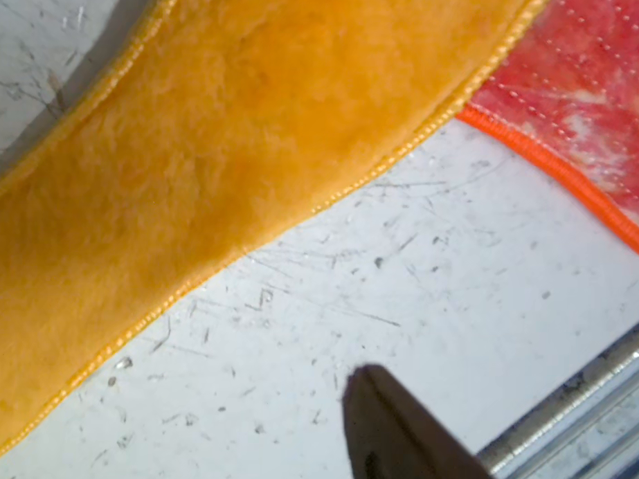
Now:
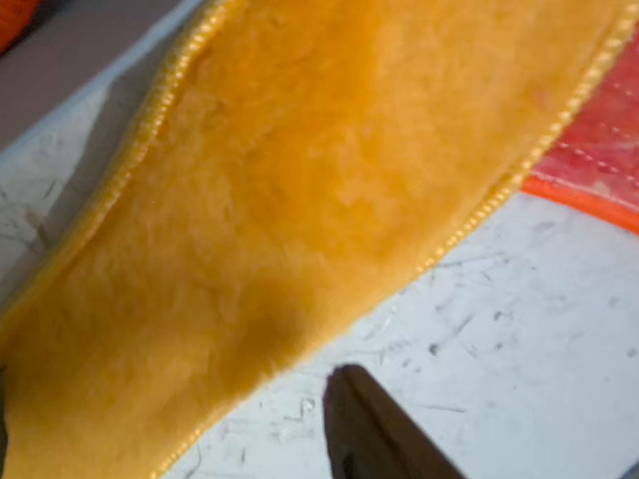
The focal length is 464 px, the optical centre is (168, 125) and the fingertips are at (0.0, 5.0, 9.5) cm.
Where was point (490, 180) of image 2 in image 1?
[437, 99]
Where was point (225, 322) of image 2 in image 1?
[206, 192]
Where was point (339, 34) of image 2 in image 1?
out of view
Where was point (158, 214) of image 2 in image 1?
[163, 84]
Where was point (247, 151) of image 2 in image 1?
[242, 37]
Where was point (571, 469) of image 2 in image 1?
[486, 397]
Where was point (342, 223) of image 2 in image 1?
[313, 115]
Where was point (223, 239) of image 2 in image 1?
[214, 114]
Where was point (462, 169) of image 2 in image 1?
[414, 84]
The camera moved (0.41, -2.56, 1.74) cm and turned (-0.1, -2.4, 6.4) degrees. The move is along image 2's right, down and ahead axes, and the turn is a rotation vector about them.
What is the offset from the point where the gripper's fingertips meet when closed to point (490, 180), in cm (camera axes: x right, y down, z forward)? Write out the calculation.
Match in image 1: (437, 99)
Lens distortion: small
With the camera's turn undone = (437, 99) rotated by (0.1, 2.4, -6.4) degrees = (459, 66)
Disparity in y = 66 − 180 = -114 px
Pixels from centre = 66 − 125 = -59 px
Depth = (focal length × move down − pixels from centre × move ahead) ÷ disparity = (464 × (-2.56) − (-59) × 1.74) ÷ (-114) = (-1187.84 − (-102.66)) ÷ (-114) = -1085.18 ÷ (-114) = 9.5 cm
Right of the camera = (x − centre x) × depth ÷ focal length = (490 − 168) × 9.5 ÷ 464 = 6.6 cm
Down from the camera = (y − centre y) × depth ÷ focal length = (180 − 125) × 9.5 ÷ 464 = 1.1 cm
Offset = (right, down, depth) − fingertips = (6.6, 1.1, 9.5) − (0.0, 5.0, 9.5) = (6.6, -3.9, 0.0) cm
Between the fingers? no
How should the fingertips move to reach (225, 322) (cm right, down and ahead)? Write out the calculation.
Match in image 1: (206, 192)
Lens distortion: small
With the camera's turn undone = (206, 192) rotated by (0.1, 2.4, -6.4) degrees = (233, 186)
Disparity in y = 186 − 322 = -136 px
Pixels from centre = 186 − 125 = 61 px
Depth = (focal length × move down − pixels from centre × move ahead) ÷ disparity = (464 × (-2.56) − 61 × 1.74) ÷ (-136) = (-1187.84 − 106.14) ÷ (-136) = -1293.98 ÷ (-136) = 9.5 cm
Right of the camera ≈ 1.2 cm
Down from the camera ≈ 3.8 cm
Offset = (right, down, depth) − fingertips = (1.2, 3.8, 9.5) − (0.0, 5.0, 9.5) = (1.2, -1.2, 0.0) cm
Between the fingers? maybe
